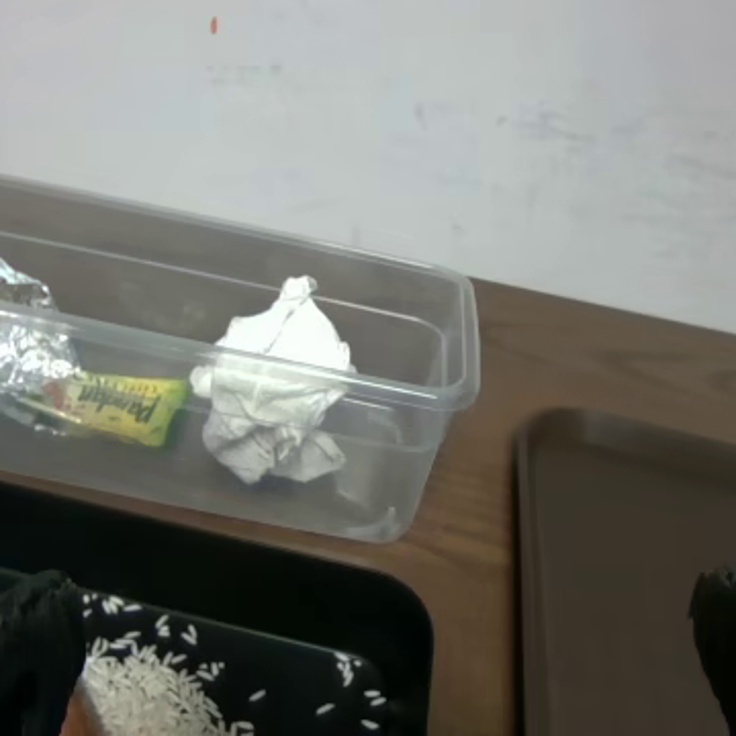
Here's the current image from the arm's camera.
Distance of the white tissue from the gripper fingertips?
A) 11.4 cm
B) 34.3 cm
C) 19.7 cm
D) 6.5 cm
C)

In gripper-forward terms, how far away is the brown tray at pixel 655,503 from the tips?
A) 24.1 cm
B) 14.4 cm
A)

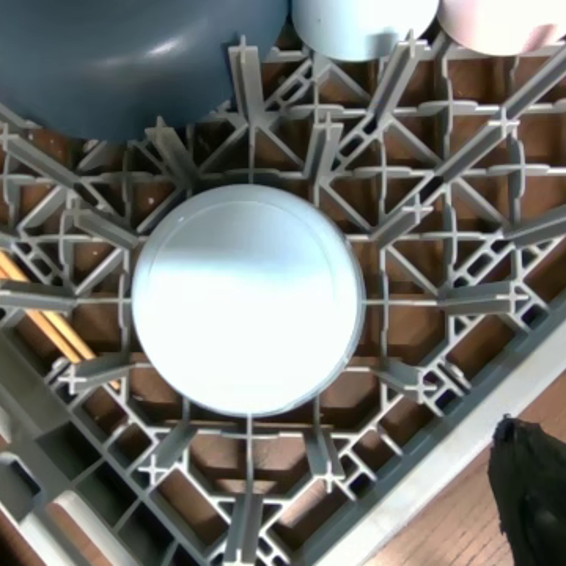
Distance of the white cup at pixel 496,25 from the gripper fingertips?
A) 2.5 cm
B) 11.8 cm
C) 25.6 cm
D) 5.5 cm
C)

